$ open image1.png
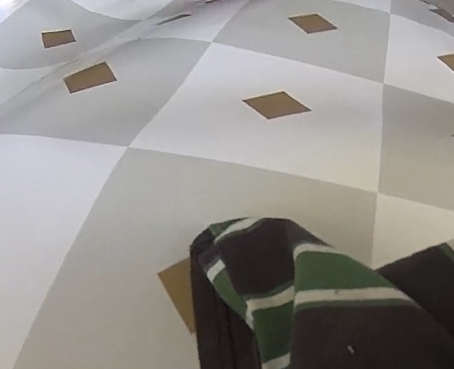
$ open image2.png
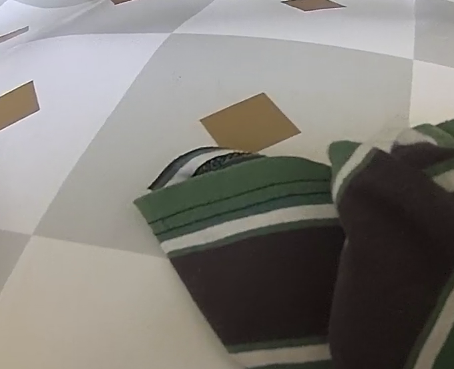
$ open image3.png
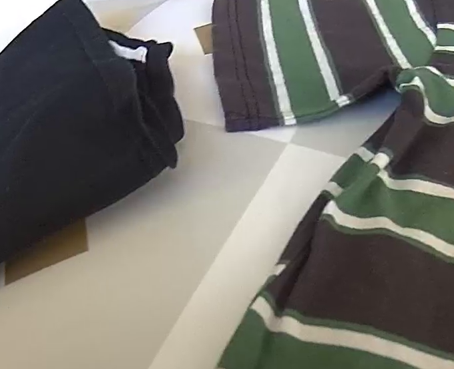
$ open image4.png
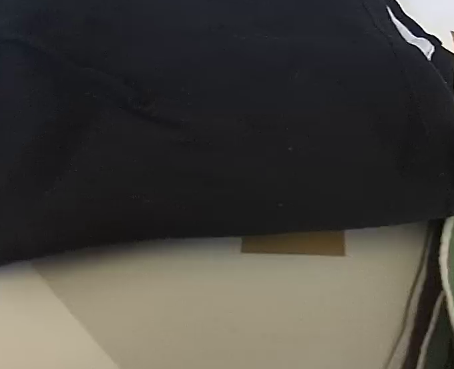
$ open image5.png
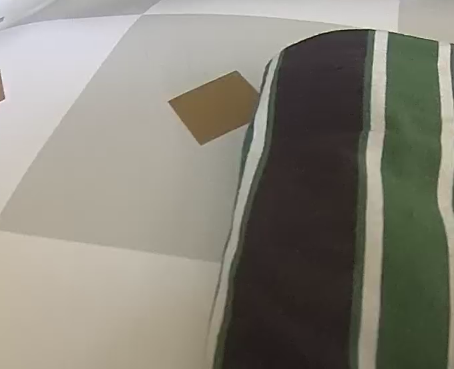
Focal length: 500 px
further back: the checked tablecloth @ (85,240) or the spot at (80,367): the checked tablecloth @ (85,240)
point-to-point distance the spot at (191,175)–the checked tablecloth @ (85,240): 55 mm
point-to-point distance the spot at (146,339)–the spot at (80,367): 26 mm
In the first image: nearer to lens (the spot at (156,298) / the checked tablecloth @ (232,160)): the spot at (156,298)
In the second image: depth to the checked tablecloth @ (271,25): 362 mm
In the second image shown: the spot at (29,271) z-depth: 220 mm
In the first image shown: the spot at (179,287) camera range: 264 mm
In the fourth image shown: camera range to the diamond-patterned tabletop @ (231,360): 169 mm
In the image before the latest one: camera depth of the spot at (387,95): 211 mm
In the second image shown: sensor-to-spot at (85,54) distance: 356 mm
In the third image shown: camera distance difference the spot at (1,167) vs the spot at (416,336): 75 mm
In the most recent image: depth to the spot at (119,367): 163 mm
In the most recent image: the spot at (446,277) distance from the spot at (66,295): 141 mm
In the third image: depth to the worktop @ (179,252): 210 mm
